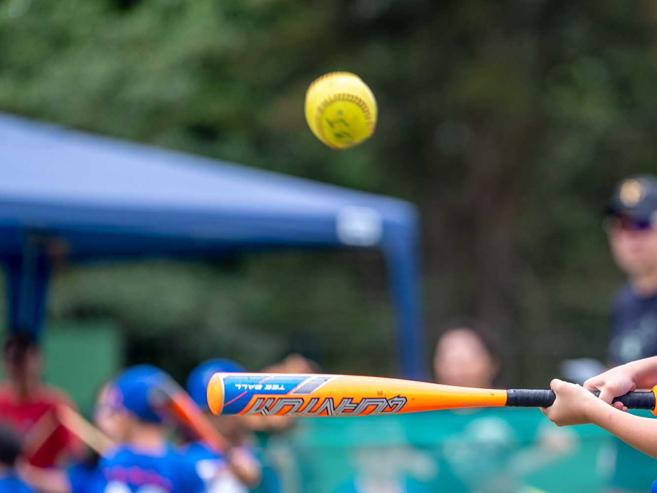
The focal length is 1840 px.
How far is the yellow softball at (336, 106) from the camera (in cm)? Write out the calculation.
Endpoints: (341, 71), (341, 149)
Actual size ≈ 28.3 cm
Apparent size = 149 − 71 = 78 px
Distance from the camera = focal length × actual size ÷ apparent size = 1840 × 28.3 ÷ 78 = 667.6 cm
